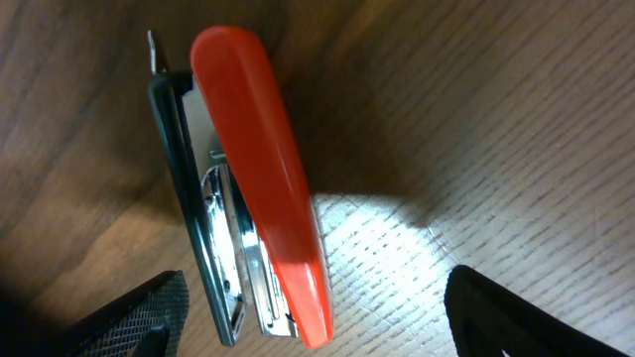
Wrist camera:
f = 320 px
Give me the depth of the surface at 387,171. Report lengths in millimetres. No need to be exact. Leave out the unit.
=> 107
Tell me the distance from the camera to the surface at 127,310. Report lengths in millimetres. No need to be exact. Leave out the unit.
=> 70
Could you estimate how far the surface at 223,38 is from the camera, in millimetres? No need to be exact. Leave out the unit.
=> 75
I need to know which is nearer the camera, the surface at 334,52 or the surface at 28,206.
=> surface at 334,52
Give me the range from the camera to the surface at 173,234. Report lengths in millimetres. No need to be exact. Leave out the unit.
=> 120
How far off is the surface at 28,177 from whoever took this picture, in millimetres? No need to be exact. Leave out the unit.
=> 115
